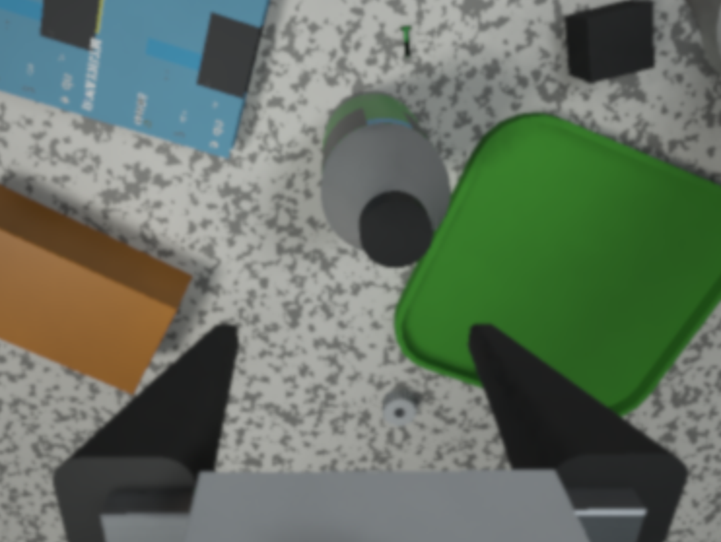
Operator: The gear at pixel (399,406) — depth? Answer in a sentence.
Robot: The picture puts the gear at pixel (399,406) at a depth of 18.9 in.
Operator: What distance separates the bottle at pixel (383,179) from the camera? Answer in a sentence.
Robot: The camera sees the bottle at pixel (383,179) at a depth of 10.3 in.
Operator: Of the tray at pixel (576,259) and the box at pixel (53,286), which sits deeper in the scene? Answer in a sentence.
Robot: Seen from the camera, of the tray at pixel (576,259) and the box at pixel (53,286) the further one is the tray.
Operator: Depth of the surface at (273,311) minus depth of the cube at pixel (611,41)? Answer in a sentence.
Robot: The surface at (273,311) is farther from the camera than the cube at pixel (611,41) by 4.2 in.
Operator: Which has the larger distance to the camera, the surface at (385,307) or the bolt at pixel (407,37)? Answer in a sentence.
Robot: In terms of distance to the camera, between the surface at (385,307) and the bolt at pixel (407,37) the larger belongs to the surface at (385,307).
Operator: Checking: how far is the bolt at pixel (407,37) from the bottle at pixel (383,179)? Answer in a sentence.
Robot: The Euclidean distance from the bolt at pixel (407,37) to the bottle at pixel (383,179) measures 6.0 in.
Operator: Which is further into the scene, the surface at (296,45) or the surface at (234,418)? Answer in a sentence.
Robot: Of the surface at (296,45) and the surface at (234,418), the one farther from the camera is the surface at (234,418).
Operator: Need depth of the book at pixel (98,6) from the camera. Answer in a sentence.
Robot: The camera sees the book at pixel (98,6) at a depth of 13.2 in.
